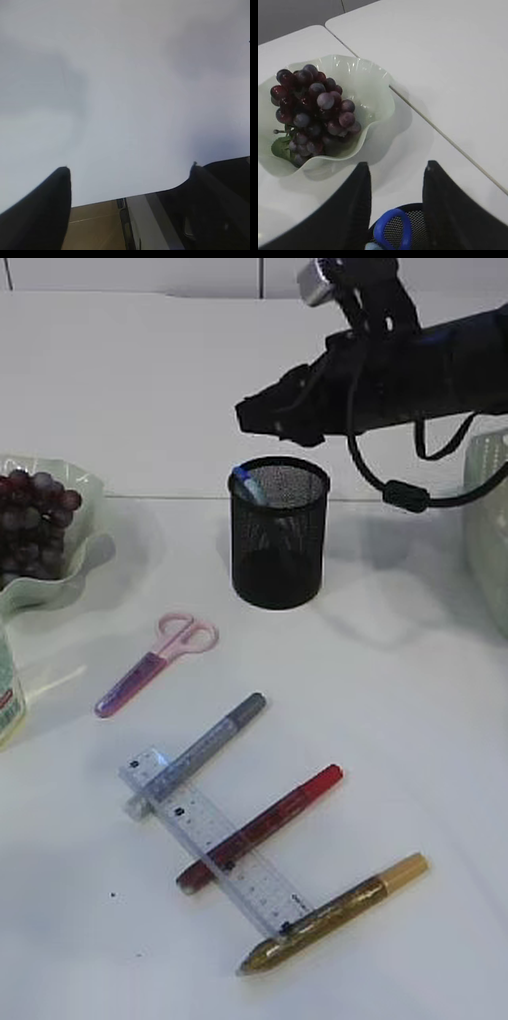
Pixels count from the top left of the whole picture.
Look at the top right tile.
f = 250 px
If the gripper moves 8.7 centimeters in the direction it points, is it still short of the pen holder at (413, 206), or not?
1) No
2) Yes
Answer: 1)
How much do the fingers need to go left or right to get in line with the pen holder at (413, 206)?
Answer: 13 millimeters to the right.
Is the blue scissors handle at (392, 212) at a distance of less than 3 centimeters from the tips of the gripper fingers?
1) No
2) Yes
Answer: 1)
